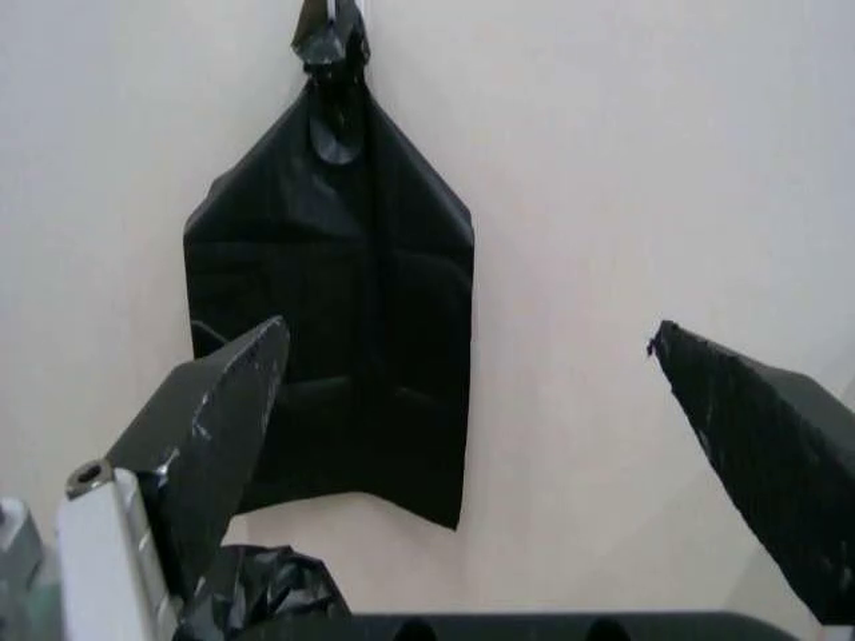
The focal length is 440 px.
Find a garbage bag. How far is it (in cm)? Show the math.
Position in the image: (334, 233)
Opposite edges: (186, 256), (472, 266)
Apparent span = √((472 − 186)² + (266 − 256)²) = 286 px
Actual span ≈ 28.6 cm
Distance = focal length × actual span ÷ apparent span = 440 × 28.6 ÷ 286 = 44.0 cm
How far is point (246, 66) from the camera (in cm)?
45.2
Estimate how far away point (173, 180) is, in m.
0.48
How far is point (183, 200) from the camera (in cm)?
48.4
